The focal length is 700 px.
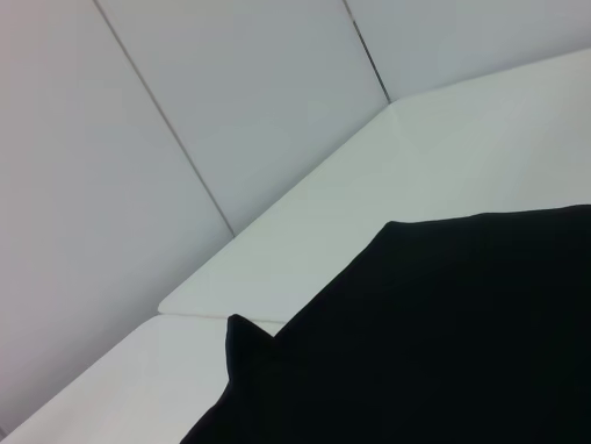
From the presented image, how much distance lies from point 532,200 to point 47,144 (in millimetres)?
580

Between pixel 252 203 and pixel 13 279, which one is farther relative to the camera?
pixel 252 203

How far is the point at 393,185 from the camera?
2.914 ft

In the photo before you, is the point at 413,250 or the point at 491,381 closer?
the point at 491,381

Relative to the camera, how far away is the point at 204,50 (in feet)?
3.31

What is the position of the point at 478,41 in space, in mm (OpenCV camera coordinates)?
(276, -272, 1055)

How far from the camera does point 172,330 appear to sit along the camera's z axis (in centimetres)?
83.3

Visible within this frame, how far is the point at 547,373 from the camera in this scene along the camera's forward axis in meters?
0.45

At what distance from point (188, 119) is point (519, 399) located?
2.237 ft

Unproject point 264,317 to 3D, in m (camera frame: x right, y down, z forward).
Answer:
(-0.033, 0.100, 0.735)

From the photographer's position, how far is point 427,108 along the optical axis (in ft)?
3.61

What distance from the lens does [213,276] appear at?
922 mm

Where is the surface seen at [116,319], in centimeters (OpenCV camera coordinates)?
(-23.8, 12.9, 94.8)

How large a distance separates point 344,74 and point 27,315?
61.4 cm

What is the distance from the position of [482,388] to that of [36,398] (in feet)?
2.05

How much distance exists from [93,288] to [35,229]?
0.11 meters

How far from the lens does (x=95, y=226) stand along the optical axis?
3.040 feet

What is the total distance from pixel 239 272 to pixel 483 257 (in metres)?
0.36

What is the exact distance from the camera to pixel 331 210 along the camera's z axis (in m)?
0.92

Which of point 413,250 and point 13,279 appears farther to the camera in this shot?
point 13,279

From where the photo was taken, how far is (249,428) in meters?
0.54

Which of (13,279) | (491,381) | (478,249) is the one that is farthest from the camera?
(13,279)

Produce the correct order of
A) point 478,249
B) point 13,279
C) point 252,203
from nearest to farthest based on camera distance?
point 478,249 < point 13,279 < point 252,203
